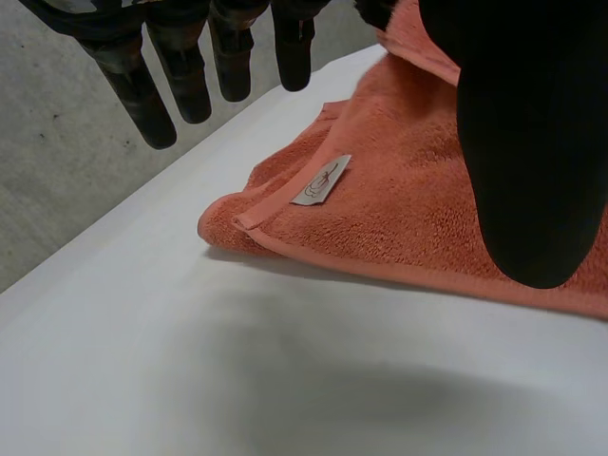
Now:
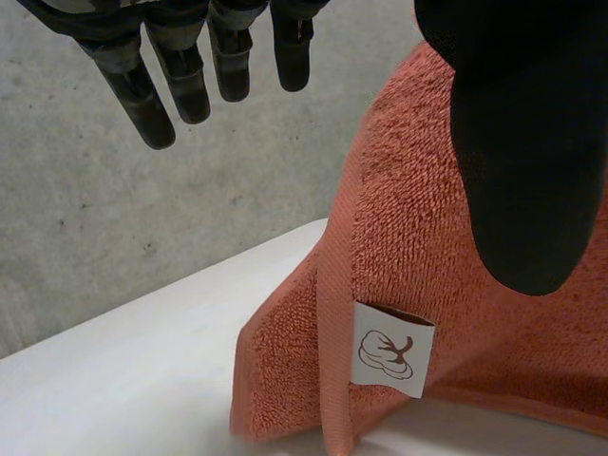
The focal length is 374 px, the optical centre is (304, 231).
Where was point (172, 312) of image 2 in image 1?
[173, 186]
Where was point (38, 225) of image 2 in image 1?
[23, 142]
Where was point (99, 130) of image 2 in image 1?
[36, 35]
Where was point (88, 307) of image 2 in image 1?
[97, 206]
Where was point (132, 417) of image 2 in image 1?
[181, 238]
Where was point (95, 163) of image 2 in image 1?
[48, 71]
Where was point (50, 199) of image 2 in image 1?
[22, 115]
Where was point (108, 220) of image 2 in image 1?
[83, 126]
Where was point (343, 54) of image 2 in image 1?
out of view
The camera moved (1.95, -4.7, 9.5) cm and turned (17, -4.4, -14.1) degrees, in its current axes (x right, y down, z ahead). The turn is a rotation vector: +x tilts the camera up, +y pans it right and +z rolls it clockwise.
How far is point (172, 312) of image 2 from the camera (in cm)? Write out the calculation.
In image 1: (173, 186)
Lens distortion: small
Corrected for the turn = (173, 186) rotated by (-17, 4.4, 14.1) degrees = (206, 270)
Shift in y = 270 - 312 = -42 px
Pixels from centre = 270 - 231 = 39 px
Depth = (focal length * move down - pixels from centre * move ahead) / shift = (374 * (-4.7) - 39 * 9.5) / (-42) = (-1757.8 - 370.5) / (-42) = -2128.3 / (-42) = 50.7 cm
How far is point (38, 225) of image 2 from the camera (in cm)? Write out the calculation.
In image 1: (23, 142)
Lens distortion: small
Corrected for the turn = (23, 142) rotated by (-17, 4.4, 14.1) degrees = (91, 199)
Shift in x = 91 - 38 = 53 px
Pixels from centre = 91 - 304 = -213 px
Depth = (focal length * move right - pixels from centre * move ahead) / shift = (374 * 1.95 - (-213) * 9.5) / 53 = (729.3 - (-2023.5)) / 53 = 2752.8 / 53 = 51.9 cm
